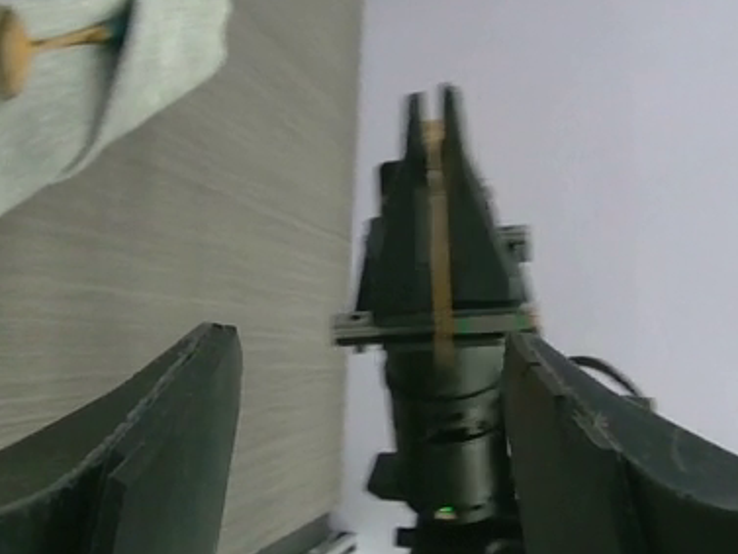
lens-to-rolled light-grey cloth case seen at <14, 124> distance	34.3 cm
the round tan wooden spoon bowl seen at <2, 51> distance from viewpoint	32.7 cm
sensor-to-surface at <558, 484> distance	10.2 cm
measured depth of the surface at <370, 304>	29.0 cm
deeper object, the surface at <453, 437> vs the surface at <230, 507>	the surface at <230, 507>
